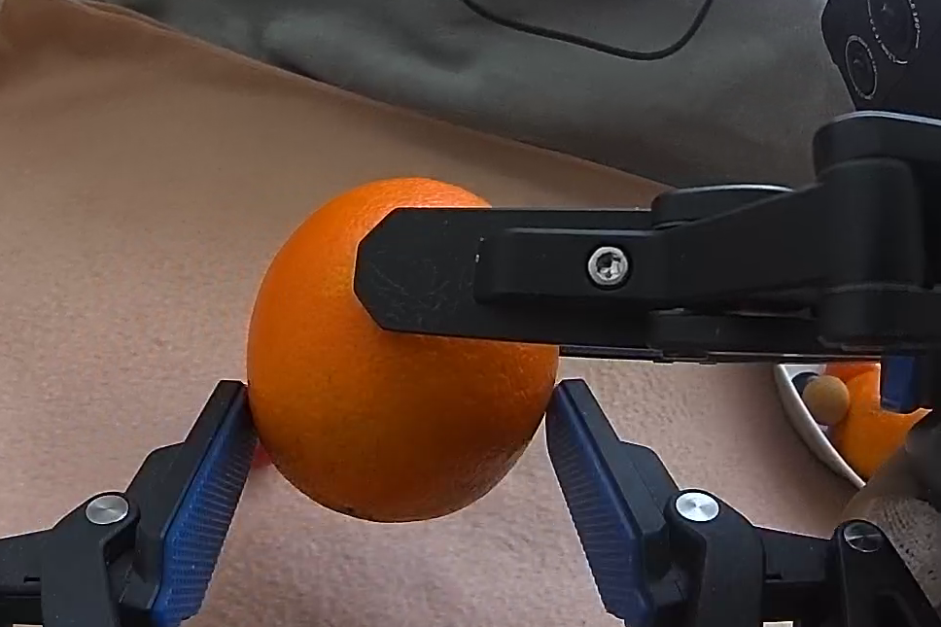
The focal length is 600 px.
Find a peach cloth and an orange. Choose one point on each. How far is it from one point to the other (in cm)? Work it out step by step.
Peach cloth: at (22, 307), depth ≈ 17.6 cm
Orange: at (384, 425), depth ≈ 9.3 cm
Difference in the image plane ≈ 12.9 cm
Depth difference = 17.6 - 9.3 = 8.3 cm
Straight-line distance = √(difference in the image plane² + depth difference²) = √(12.9² + 8.3²) = 15.3 cm
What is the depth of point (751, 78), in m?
0.294
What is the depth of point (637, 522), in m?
0.072
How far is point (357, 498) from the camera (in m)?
0.099
